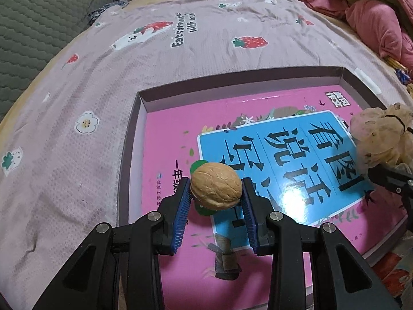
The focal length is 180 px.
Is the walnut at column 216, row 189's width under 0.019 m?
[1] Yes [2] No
2
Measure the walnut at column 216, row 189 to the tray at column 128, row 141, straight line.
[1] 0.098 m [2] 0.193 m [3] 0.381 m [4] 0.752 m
1
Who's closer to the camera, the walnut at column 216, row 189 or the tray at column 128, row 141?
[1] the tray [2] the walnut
2
